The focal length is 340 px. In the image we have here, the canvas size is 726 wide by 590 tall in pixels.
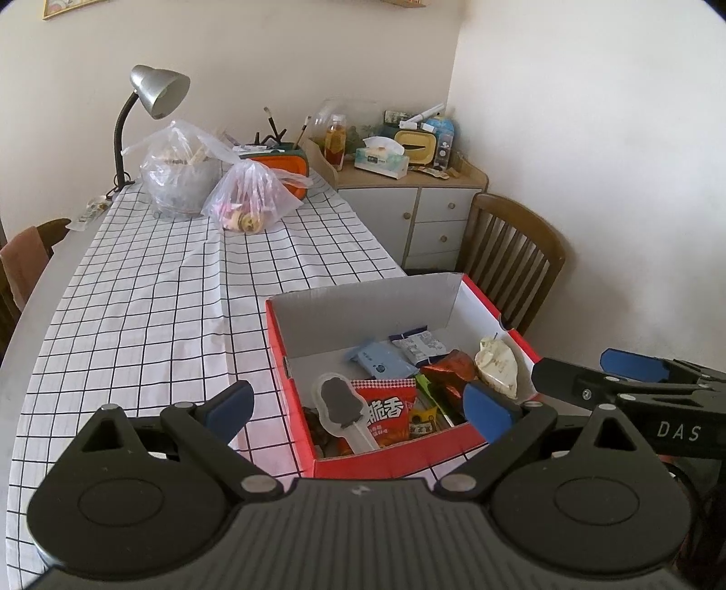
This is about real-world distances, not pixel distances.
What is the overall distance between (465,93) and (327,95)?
1.811ft

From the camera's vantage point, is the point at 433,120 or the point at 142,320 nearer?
the point at 142,320

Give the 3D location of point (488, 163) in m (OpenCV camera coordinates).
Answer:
(0.480, -0.517, 1.126)

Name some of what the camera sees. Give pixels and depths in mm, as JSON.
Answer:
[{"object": "light blue packet", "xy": [379, 359], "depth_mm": 437}, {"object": "red bag", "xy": [389, 411], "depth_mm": 344}, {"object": "brown-red bag", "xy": [449, 370], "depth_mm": 370}, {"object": "checked tablecloth", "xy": [150, 291], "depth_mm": 521}, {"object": "desk lamp", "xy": [154, 95], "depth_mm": 592}, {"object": "pale packet", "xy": [497, 363], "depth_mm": 366}]

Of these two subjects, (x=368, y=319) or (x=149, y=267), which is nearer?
(x=368, y=319)

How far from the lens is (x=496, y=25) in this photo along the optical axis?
857mm

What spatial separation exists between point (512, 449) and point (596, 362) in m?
1.044

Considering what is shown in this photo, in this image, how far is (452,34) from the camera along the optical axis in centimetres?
102.9

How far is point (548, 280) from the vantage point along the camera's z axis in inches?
35.04

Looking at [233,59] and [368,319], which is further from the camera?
[233,59]

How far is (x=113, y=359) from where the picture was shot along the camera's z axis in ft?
1.295

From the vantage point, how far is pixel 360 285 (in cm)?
42.2

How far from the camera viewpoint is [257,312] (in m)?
0.515

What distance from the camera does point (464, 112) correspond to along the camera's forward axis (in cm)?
116.5

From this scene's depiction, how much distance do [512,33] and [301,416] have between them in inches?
51.36

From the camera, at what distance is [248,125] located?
3.286ft

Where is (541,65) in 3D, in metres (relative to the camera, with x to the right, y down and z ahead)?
(0.583, -0.761, 0.775)

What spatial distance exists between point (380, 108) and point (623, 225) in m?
0.935
